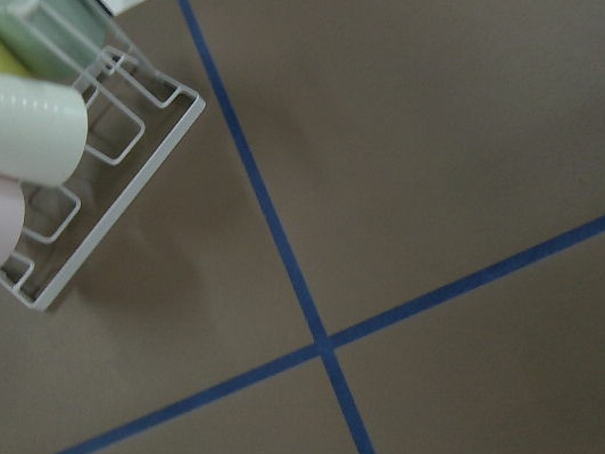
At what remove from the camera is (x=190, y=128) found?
45.3 centimetres

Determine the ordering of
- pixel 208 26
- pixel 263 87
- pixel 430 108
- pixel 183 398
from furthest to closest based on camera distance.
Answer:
1. pixel 208 26
2. pixel 263 87
3. pixel 430 108
4. pixel 183 398

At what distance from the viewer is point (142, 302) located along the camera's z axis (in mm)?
408

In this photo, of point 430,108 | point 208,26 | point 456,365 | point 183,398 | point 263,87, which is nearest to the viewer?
point 456,365

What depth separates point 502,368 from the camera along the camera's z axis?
1.074 ft

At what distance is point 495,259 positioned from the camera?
1.149ft

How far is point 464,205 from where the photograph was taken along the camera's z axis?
1.208 feet

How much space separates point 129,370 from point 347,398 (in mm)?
165

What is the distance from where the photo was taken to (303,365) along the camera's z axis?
14.17 inches

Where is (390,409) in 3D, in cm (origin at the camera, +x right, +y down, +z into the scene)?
(5.6, 11.6, 33.6)

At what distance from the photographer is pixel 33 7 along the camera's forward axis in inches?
13.91

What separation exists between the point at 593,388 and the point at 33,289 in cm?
41.5

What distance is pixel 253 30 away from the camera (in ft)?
1.548

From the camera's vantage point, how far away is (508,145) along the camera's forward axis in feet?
1.228

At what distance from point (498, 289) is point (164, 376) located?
24.1cm

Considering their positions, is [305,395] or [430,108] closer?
[305,395]

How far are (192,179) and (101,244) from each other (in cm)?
9.2

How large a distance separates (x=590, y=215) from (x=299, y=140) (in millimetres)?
214

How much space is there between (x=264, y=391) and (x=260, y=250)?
0.333ft

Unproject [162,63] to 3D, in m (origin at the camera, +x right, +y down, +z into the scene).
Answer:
(-0.129, -0.151, 0.487)

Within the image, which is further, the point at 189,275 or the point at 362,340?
the point at 189,275

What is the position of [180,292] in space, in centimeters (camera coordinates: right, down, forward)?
(-9.3, 5.0, 40.3)

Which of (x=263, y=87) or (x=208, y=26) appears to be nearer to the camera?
(x=263, y=87)
